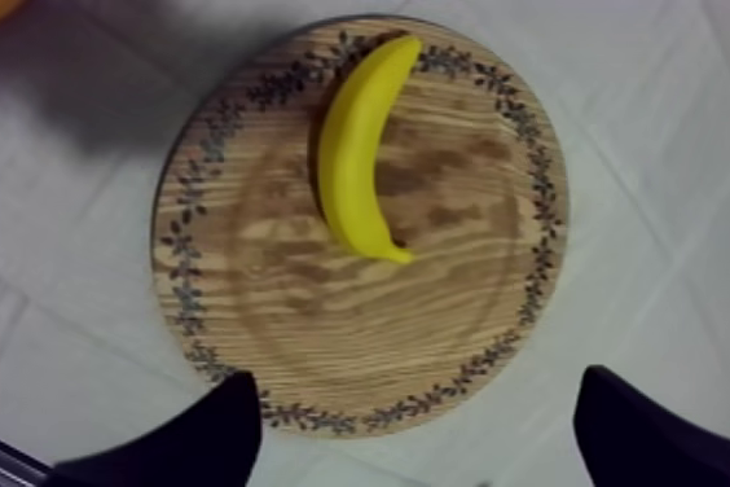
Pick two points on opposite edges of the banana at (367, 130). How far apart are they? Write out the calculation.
Physical size ≈ 12.7 cm
Edge pixels: (362, 255), (371, 52)
Apparent size = √((371 − 362)² + (255 − 52)²) = 203 px
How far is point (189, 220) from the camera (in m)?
0.29
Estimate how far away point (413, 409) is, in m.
0.40
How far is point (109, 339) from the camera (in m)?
0.29
